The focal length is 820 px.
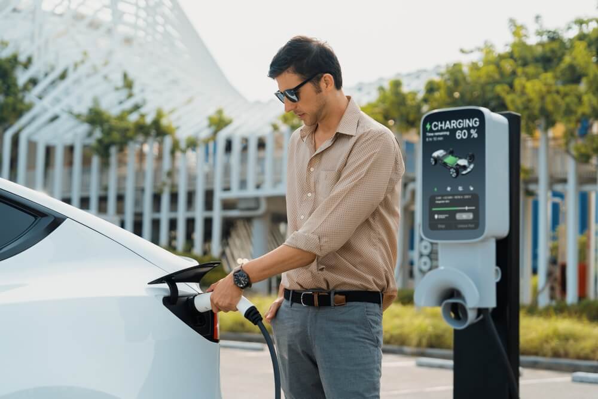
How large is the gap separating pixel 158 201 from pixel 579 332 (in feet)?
75.4

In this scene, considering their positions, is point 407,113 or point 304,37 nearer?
point 304,37

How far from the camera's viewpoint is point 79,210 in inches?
104

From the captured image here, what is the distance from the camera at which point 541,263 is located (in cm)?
1920

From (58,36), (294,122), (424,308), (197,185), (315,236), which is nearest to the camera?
(315,236)

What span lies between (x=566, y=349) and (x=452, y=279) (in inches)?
265

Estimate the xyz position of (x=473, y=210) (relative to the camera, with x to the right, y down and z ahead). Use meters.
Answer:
(0.96, 0.06, 4.48)

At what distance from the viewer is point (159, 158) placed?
106 ft

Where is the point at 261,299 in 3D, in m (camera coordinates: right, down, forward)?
(-0.76, 2.05, 16.69)

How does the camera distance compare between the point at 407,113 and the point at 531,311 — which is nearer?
the point at 531,311

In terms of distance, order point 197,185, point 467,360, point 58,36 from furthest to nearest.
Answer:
1. point 58,36
2. point 197,185
3. point 467,360

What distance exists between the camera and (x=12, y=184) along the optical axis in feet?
8.43

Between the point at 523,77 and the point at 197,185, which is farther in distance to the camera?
the point at 197,185

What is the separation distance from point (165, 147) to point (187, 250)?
4067mm

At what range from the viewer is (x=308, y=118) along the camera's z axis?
2.82 m

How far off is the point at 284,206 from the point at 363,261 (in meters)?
26.1

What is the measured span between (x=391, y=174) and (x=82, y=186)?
31.8 m

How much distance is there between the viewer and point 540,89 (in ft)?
57.2

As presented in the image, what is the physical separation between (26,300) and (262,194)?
24.8 meters

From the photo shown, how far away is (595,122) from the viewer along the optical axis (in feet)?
61.8

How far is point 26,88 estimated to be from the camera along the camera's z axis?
34188 millimetres

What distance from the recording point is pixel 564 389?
8.27m

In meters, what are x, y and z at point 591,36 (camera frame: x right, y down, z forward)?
(6.46, -3.60, 18.05)
